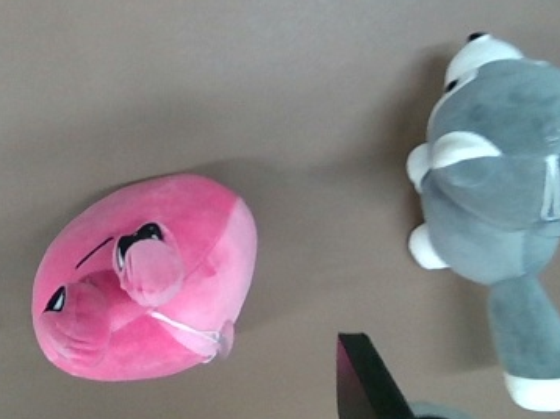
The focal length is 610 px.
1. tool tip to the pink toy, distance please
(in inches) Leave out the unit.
7.7
